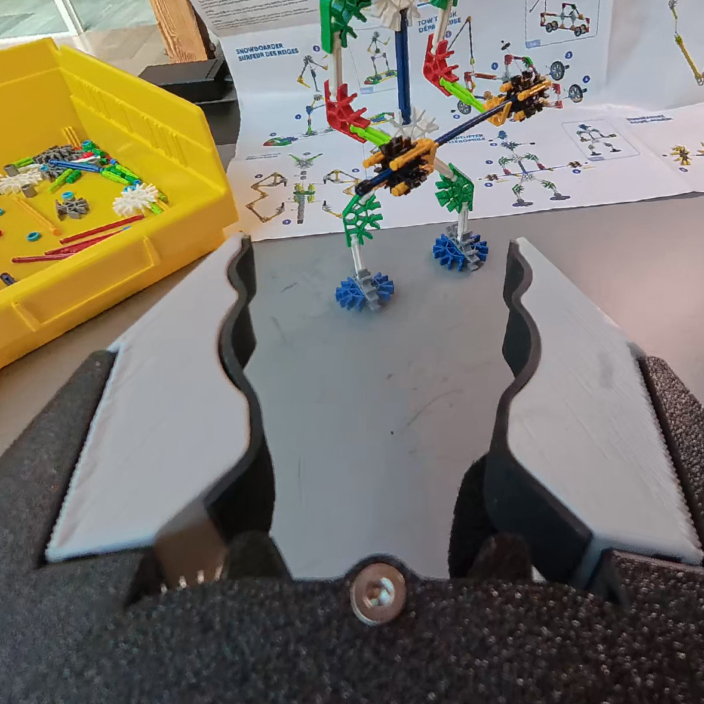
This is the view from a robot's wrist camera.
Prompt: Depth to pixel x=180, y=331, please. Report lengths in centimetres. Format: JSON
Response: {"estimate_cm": 9.9}

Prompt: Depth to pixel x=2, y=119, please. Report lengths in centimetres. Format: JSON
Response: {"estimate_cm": 44.7}

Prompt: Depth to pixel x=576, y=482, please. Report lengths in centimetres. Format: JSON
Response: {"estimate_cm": 6.9}

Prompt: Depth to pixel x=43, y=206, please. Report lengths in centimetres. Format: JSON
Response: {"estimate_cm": 42.8}

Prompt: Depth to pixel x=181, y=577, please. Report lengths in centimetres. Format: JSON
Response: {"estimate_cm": 7.1}

